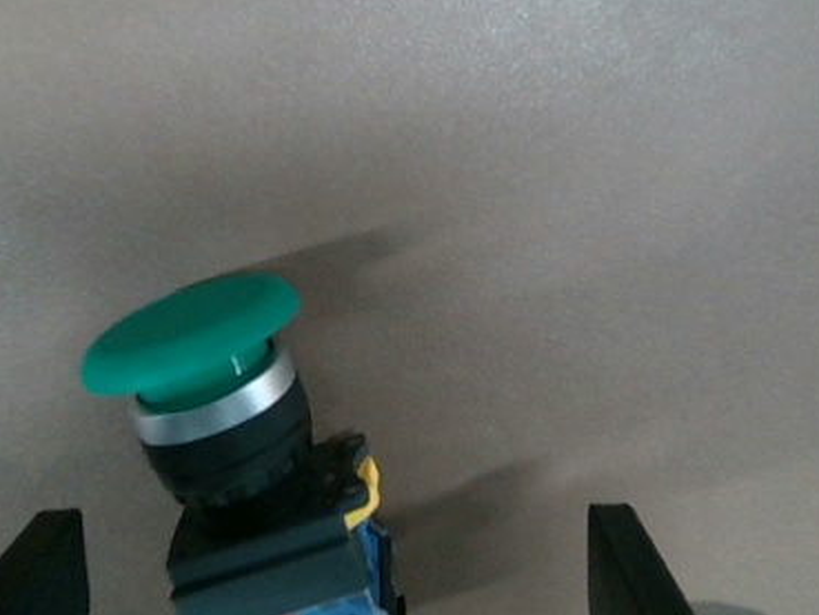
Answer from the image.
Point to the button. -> (243, 507)
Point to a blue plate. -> This photo doesn't show any blue plate.
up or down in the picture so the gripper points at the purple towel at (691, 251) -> I don't see a purple towel.
